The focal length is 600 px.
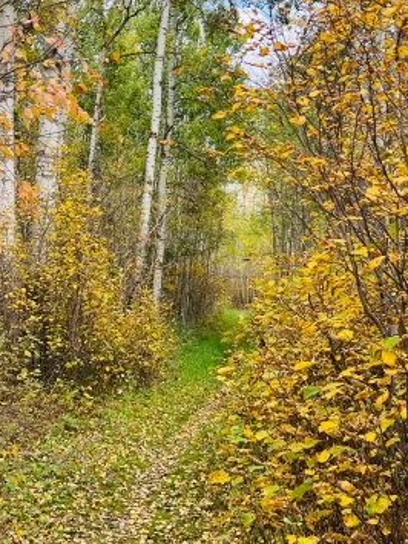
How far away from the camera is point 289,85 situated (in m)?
3.86

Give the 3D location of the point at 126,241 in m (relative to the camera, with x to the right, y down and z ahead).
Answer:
(-1.82, -0.74, 14.06)

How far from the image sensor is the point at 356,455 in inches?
141

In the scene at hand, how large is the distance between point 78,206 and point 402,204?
7150 mm

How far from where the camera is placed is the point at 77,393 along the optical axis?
30.2 feet

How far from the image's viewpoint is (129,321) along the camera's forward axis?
36.4 feet

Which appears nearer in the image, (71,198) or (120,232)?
(71,198)

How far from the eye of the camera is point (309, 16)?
3998mm

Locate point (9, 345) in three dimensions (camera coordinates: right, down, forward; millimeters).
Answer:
(-2561, 948, 7987)

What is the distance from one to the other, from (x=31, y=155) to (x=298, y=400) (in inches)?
360

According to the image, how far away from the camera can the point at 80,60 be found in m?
3.29

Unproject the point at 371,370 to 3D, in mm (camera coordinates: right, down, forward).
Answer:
(1063, 598, 4184)

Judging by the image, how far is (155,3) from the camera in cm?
1600

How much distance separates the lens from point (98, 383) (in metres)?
9.90

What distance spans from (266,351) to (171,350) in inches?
377

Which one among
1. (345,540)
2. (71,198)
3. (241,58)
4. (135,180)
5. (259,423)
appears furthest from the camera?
(135,180)

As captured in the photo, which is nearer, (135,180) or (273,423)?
(273,423)

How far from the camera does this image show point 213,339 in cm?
2157

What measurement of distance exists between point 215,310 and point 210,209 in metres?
4.62

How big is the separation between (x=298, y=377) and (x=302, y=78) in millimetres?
1893

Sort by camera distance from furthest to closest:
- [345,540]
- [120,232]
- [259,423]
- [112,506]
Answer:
[120,232], [112,506], [259,423], [345,540]

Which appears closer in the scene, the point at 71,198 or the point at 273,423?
the point at 273,423

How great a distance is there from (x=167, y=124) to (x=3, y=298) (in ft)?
33.9
